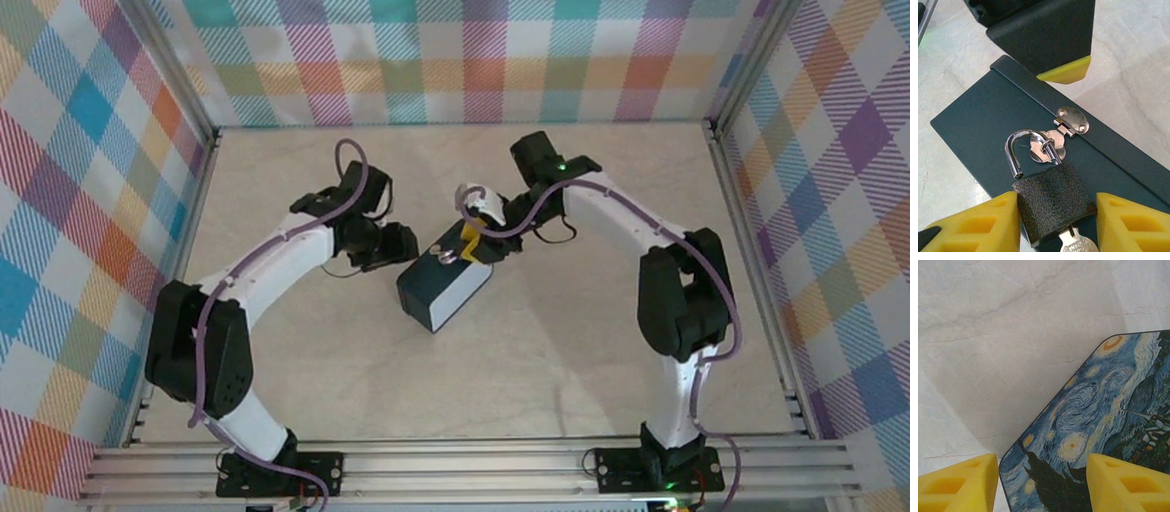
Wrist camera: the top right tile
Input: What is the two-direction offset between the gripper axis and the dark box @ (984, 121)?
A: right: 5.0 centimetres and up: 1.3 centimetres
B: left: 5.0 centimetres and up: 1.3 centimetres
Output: B
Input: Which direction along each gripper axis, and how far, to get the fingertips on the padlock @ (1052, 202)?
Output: left: 0.3 centimetres, up: 0.6 centimetres and back: 0.5 centimetres
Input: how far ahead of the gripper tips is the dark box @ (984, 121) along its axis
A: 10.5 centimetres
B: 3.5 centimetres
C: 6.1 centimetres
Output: C
